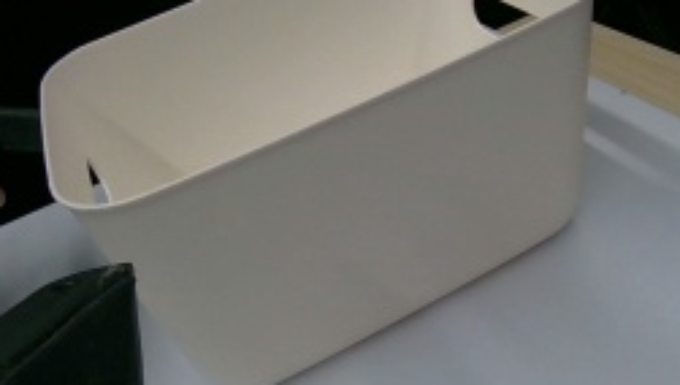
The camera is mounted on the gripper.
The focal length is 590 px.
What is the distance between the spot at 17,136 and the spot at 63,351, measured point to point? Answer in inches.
12.8
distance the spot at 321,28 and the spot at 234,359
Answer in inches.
9.2
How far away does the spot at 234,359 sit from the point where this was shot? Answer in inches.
11.2
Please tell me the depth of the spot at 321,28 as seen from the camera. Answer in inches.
16.1
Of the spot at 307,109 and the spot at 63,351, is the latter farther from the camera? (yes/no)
No
